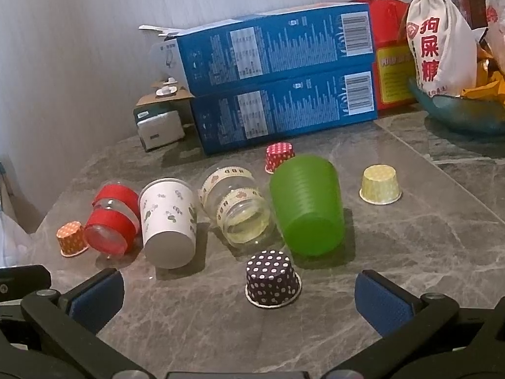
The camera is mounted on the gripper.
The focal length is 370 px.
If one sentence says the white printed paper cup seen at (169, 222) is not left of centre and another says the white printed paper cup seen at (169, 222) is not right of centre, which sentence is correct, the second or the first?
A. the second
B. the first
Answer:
A.
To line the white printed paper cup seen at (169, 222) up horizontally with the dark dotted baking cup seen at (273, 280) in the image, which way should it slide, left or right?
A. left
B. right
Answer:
B.
